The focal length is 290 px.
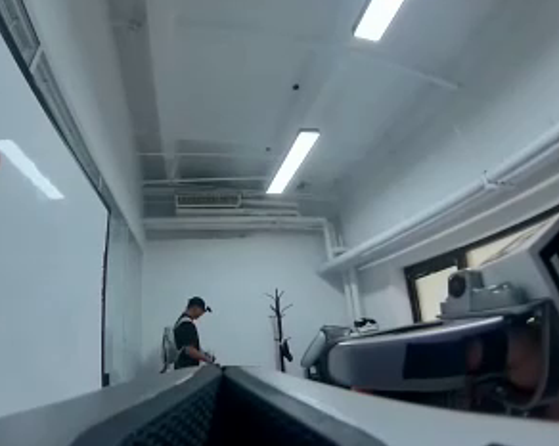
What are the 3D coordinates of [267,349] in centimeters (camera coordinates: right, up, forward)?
(-14.1, -186.5, 406.9)

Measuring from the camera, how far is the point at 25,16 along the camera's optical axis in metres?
0.688

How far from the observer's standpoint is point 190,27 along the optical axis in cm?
199.0

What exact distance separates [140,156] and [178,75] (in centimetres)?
137.0

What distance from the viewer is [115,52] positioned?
2.012m

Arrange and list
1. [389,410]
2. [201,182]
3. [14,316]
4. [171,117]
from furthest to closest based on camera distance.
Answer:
[201,182] > [171,117] > [14,316] > [389,410]

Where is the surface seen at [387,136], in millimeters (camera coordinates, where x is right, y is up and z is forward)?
(1431, 1111, 3697)

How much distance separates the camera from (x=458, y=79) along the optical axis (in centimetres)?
261.7

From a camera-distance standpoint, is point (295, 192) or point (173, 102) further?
point (295, 192)

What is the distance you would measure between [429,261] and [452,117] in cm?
180.4

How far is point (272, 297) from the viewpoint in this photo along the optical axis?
4.374m

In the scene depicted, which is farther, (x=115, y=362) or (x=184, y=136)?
(x=184, y=136)

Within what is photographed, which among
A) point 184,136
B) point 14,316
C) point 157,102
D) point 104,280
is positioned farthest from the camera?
point 184,136

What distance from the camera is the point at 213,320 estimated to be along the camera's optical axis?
3.993 meters

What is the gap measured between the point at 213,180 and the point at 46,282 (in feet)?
11.709

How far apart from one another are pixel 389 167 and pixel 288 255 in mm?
2036

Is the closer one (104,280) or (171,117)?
(104,280)

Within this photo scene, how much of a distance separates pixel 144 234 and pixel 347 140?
3.153 m

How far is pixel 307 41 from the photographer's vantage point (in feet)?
7.572

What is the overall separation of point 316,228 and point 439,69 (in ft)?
9.694

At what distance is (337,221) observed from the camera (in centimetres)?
486.5

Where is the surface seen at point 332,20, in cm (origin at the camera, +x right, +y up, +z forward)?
(50.0, 168.9, 216.5)

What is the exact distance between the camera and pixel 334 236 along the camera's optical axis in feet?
15.457
